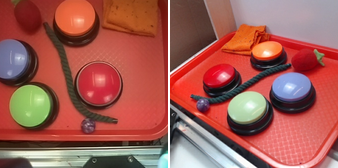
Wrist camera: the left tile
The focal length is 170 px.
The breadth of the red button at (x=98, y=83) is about 8.0 cm.
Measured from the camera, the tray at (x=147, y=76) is 31.0 cm away.
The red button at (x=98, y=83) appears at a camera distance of 27.7 cm.
